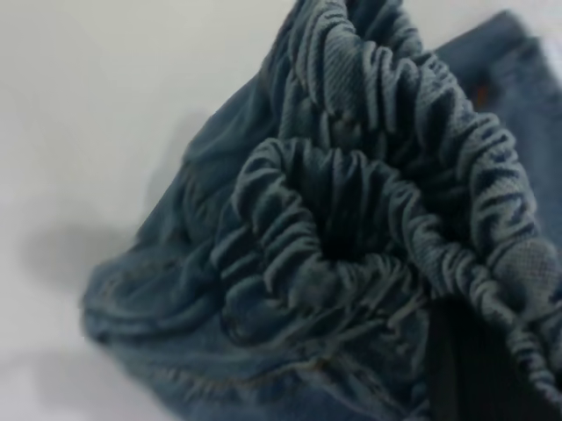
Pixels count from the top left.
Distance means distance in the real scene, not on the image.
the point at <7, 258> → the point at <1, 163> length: 4.5 cm
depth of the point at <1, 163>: 25.0 cm
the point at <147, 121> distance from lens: 27.3 cm
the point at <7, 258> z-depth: 24.1 cm
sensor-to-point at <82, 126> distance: 26.4 cm
